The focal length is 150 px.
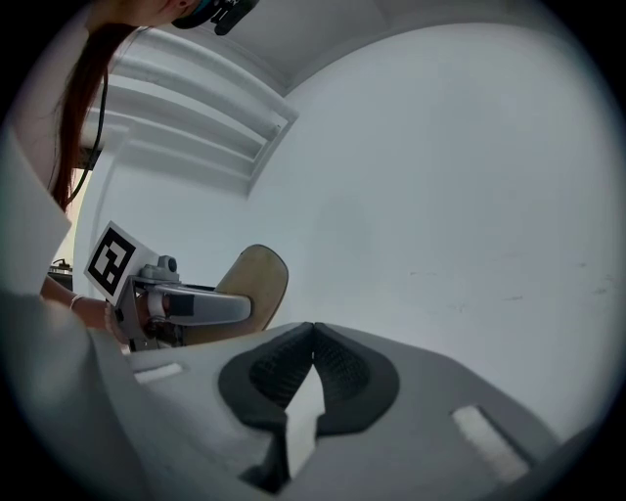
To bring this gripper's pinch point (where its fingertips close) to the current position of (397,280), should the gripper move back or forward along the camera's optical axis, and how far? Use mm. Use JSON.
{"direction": "forward", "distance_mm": 263}

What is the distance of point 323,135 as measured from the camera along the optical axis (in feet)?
2.008

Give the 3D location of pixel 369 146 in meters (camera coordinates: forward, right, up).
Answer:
(0.459, 0.206, 0.376)

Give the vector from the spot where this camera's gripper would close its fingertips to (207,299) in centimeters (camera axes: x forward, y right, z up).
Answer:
(0.6, -8.7, 0.8)

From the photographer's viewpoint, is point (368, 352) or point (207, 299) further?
point (207, 299)

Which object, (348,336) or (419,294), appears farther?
(419,294)

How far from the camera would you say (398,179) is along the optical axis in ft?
1.280

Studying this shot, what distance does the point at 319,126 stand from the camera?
0.638 m

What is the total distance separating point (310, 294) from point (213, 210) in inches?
33.87

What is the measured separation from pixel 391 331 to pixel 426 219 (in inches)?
12.63

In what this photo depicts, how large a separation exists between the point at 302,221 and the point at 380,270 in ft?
1.230

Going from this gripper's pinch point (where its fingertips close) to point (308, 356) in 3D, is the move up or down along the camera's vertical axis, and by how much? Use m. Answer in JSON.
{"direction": "down", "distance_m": 0.028}

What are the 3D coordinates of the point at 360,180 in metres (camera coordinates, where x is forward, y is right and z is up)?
(0.474, 0.165, 0.237)

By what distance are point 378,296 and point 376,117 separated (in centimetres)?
66.1

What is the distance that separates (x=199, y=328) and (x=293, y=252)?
1.723 feet

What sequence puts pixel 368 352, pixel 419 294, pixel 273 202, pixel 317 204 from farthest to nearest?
pixel 273 202, pixel 317 204, pixel 419 294, pixel 368 352

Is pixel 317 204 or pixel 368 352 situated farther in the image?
pixel 317 204

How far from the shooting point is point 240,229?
1015mm

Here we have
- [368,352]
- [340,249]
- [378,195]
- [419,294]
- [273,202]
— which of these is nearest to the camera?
[368,352]

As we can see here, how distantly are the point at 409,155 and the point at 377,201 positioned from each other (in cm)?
18.6

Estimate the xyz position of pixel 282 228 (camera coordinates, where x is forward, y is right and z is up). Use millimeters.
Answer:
(717, -151, 101)

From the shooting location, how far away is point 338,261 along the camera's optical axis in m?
0.497

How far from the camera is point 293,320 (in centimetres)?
60.0

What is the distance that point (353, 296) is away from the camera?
0.447 m

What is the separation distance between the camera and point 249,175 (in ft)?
3.563

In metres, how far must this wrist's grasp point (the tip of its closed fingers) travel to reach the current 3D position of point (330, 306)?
0.423

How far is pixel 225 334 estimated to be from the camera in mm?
131
